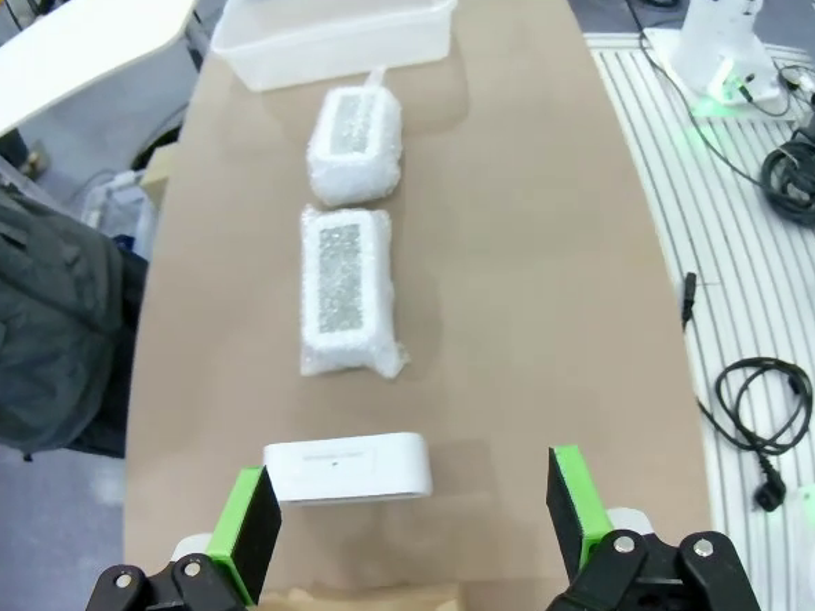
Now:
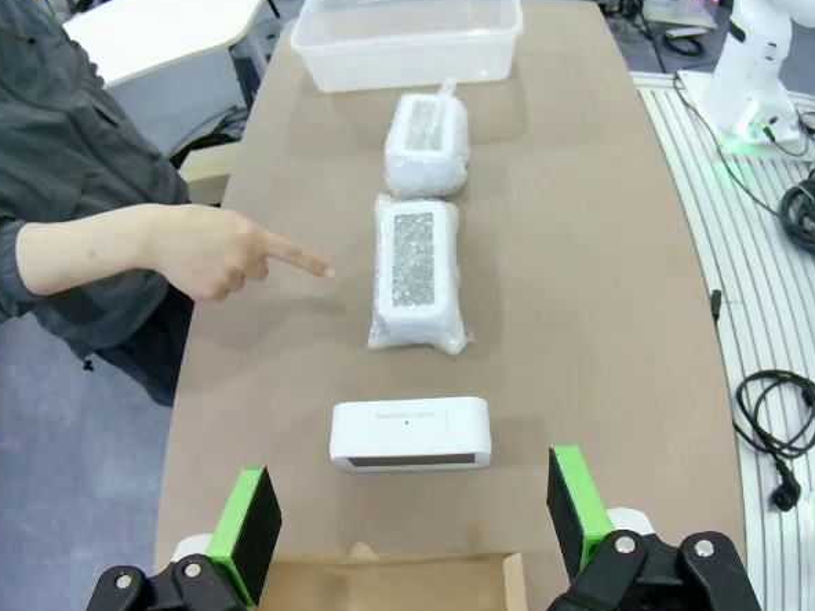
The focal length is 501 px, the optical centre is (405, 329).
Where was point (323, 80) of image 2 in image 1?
[252, 80]
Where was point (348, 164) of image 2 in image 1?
[280, 171]
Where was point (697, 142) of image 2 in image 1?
[666, 107]
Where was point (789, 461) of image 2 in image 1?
[774, 458]
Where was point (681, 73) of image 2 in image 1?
[648, 32]
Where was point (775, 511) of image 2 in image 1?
[760, 511]
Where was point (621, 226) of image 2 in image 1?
[574, 217]
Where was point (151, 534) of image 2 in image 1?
hidden
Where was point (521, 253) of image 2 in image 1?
[463, 256]
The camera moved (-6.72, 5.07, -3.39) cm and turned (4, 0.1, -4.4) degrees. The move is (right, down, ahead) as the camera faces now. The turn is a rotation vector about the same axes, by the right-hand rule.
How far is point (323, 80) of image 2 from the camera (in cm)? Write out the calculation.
Match in image 1: (252, 80)
Lens distortion: too large to triangulate
Depth by eye ≈ 67.4 cm
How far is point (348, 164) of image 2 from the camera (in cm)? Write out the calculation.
Match in image 1: (280, 171)
Lens distortion: too large to triangulate
Depth by eye ≈ 63.5 cm
